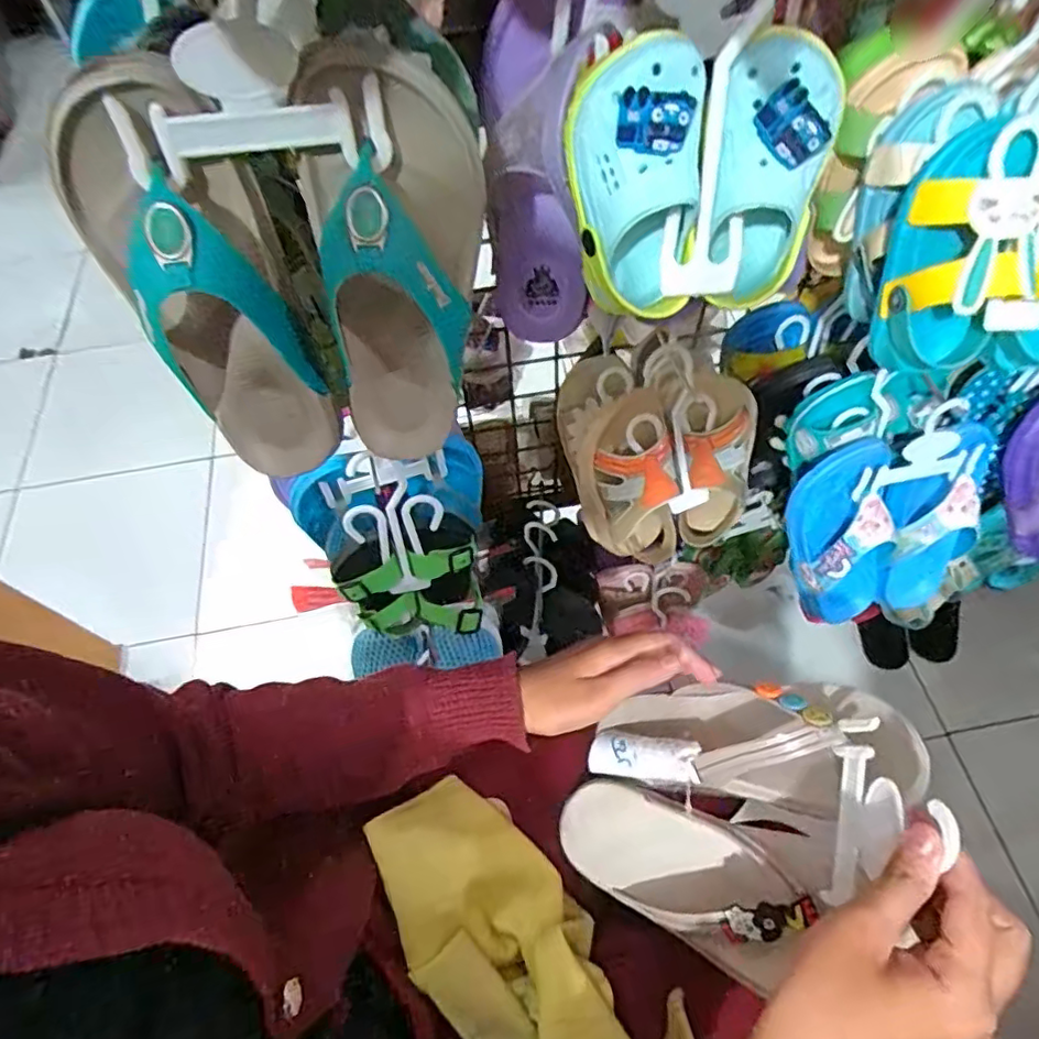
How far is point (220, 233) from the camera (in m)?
0.292
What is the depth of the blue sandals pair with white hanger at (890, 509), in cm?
57.7
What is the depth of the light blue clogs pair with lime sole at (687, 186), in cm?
31.4
